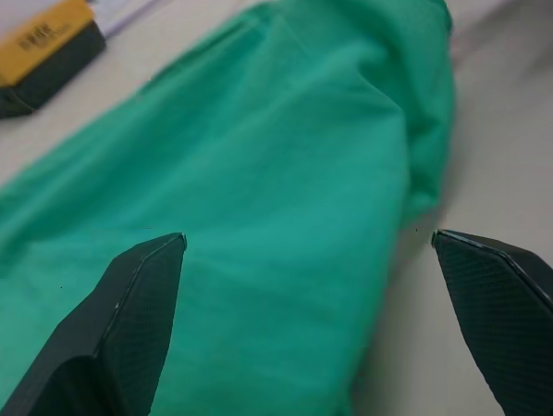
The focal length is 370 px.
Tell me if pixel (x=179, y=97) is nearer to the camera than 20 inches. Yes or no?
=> yes
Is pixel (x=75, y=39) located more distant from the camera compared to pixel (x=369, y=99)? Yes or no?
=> yes
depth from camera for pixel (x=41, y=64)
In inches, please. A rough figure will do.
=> 20 inches
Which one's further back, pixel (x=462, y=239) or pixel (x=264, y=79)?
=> pixel (x=264, y=79)
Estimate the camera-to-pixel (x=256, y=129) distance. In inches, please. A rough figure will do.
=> 7 inches
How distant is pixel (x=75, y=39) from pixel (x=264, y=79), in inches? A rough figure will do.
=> 20 inches
